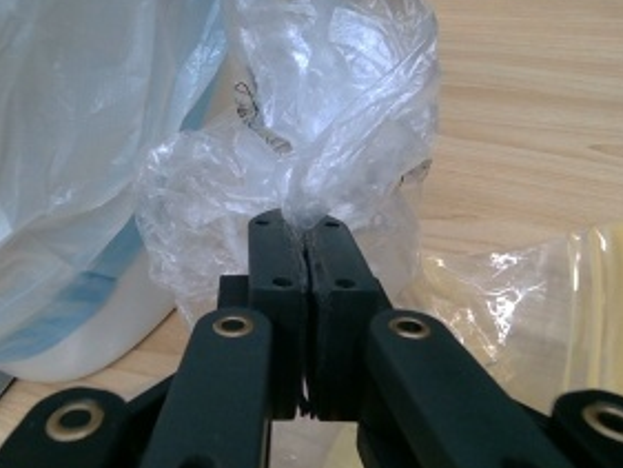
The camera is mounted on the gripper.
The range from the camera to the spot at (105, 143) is 0.13 metres.
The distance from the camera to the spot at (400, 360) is 0.07 metres.
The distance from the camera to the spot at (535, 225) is 0.23 metres.
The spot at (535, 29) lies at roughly 0.33 metres from the camera.
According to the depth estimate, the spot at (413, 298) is 0.21 metres from the camera.
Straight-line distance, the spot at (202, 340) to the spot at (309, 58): 0.10 metres.
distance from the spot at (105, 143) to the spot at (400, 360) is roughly 0.11 metres
